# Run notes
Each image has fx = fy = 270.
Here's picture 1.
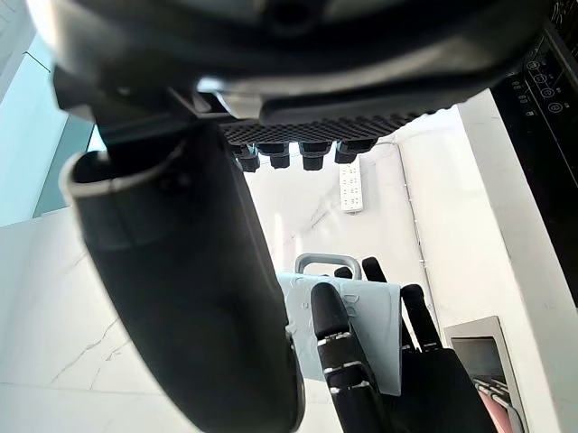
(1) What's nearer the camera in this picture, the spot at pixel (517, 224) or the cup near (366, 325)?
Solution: cup near (366, 325)
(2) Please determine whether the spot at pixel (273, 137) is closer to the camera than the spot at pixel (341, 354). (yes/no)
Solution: Yes.
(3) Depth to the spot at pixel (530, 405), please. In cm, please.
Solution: 26.3
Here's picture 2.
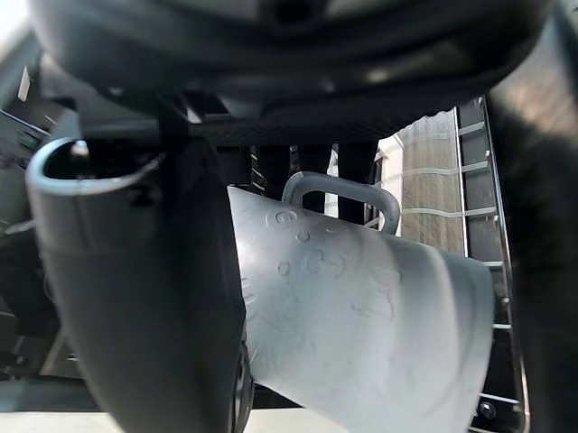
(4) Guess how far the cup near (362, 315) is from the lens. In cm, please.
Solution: 8.0
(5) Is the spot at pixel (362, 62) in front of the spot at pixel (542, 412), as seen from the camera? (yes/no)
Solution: Yes.
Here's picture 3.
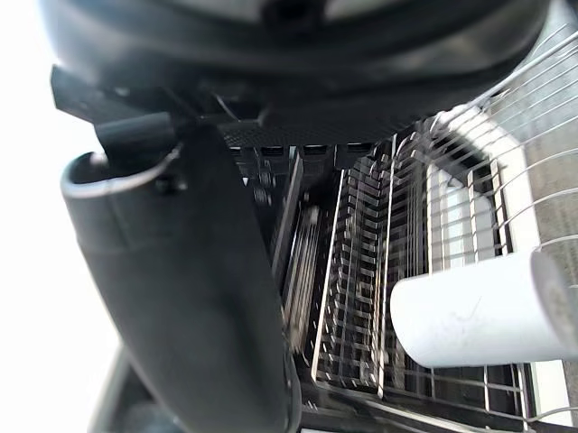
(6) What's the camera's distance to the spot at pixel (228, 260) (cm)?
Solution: 6.0
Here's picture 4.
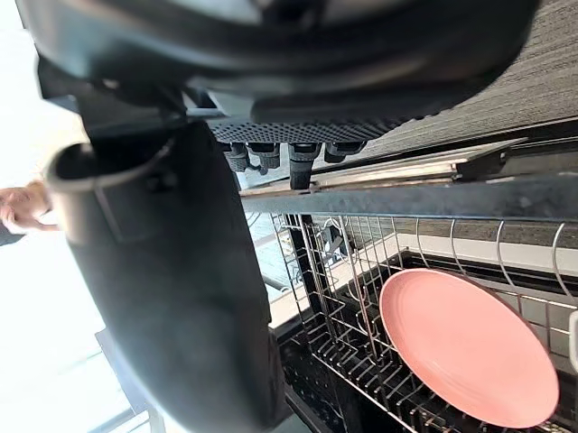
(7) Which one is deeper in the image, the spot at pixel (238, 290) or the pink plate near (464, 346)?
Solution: pink plate near (464, 346)
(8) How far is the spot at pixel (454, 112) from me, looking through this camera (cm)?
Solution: 69.7
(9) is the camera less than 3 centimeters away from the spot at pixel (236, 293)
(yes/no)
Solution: No.
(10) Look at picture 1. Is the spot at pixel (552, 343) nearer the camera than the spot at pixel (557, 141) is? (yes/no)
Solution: Yes.
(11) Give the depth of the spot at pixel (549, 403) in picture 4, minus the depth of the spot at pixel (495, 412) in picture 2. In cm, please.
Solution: 17.3
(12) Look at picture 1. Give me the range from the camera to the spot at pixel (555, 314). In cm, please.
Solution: 24.1
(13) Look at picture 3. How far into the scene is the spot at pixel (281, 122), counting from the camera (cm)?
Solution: 6.5
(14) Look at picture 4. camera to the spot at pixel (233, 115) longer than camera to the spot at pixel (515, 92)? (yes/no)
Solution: No.
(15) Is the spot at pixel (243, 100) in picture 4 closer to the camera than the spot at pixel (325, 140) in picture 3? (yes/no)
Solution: Yes.
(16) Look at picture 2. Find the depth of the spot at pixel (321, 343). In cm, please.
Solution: 7.9
